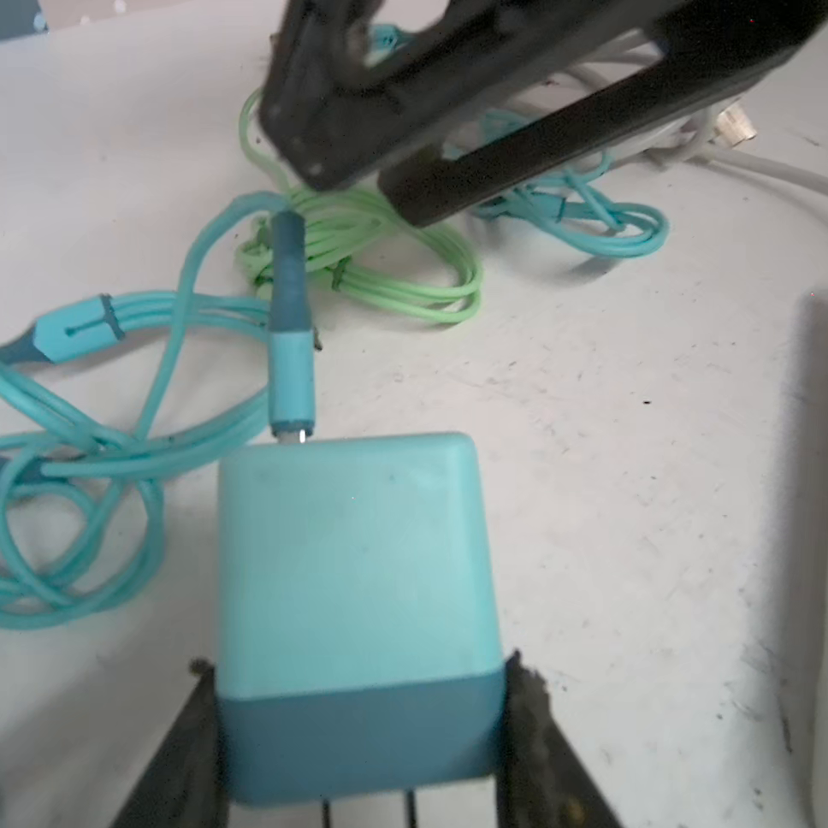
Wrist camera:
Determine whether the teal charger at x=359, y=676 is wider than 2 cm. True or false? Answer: true
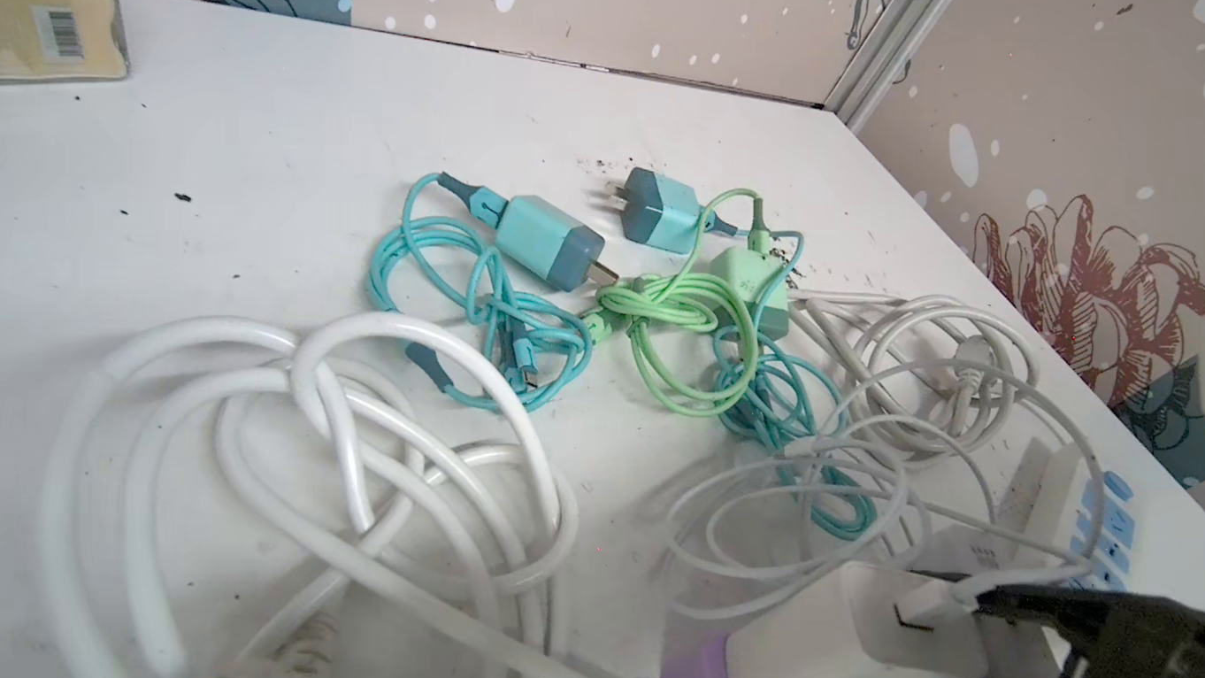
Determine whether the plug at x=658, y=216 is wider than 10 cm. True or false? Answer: false
